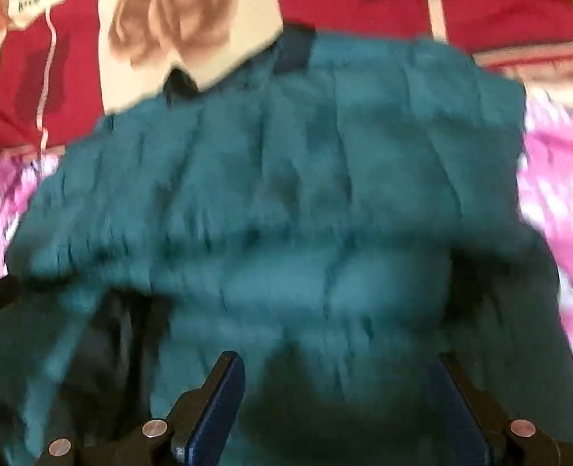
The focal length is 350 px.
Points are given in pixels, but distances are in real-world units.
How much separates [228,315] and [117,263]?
0.079m

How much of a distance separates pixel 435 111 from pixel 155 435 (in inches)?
9.14

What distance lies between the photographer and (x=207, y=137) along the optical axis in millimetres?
223

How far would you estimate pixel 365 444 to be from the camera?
0.110 meters

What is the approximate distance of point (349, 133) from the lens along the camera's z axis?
0.663 feet

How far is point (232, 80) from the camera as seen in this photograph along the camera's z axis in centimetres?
32.0

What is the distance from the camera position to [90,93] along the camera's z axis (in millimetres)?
408

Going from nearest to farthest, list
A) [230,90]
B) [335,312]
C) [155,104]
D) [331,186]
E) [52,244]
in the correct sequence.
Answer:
[335,312] → [331,186] → [52,244] → [230,90] → [155,104]

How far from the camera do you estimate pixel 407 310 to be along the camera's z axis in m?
0.135

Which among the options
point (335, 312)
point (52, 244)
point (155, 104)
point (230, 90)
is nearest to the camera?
point (335, 312)

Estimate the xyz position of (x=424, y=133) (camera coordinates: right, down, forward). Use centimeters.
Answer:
(7.9, -6.0, 18.9)

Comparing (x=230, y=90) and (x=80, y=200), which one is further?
(x=230, y=90)

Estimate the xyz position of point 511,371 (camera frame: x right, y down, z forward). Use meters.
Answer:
(0.092, 0.056, 0.113)

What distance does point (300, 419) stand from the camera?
0.123 metres

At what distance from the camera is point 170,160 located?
8.41 inches

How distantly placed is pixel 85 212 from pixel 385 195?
0.189 m

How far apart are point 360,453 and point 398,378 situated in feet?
0.113

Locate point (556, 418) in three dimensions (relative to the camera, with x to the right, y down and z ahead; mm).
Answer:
(106, 72, 93)

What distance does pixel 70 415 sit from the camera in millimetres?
146

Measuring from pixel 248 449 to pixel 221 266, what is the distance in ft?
0.278

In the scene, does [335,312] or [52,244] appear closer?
[335,312]

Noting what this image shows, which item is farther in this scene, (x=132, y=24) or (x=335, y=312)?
(x=132, y=24)

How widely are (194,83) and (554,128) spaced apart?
0.354 m
